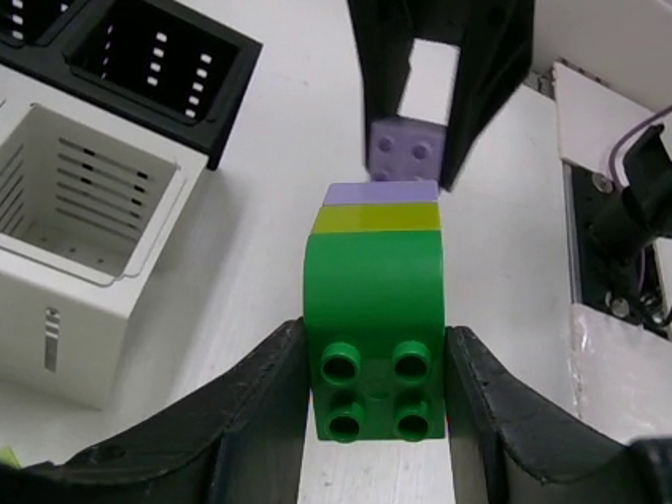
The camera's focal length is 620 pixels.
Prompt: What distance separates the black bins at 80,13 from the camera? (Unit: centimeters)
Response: It's 36.9 cm away.

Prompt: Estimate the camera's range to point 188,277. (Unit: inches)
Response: Estimated at 17.8 in.

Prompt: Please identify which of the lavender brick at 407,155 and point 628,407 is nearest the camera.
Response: the lavender brick at 407,155

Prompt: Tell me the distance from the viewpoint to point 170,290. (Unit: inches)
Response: Looks like 17.4 in.

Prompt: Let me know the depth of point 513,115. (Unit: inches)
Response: It's roughly 28.7 in from the lens.

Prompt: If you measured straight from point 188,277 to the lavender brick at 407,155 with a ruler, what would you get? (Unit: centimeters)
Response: They're about 23.1 cm apart.

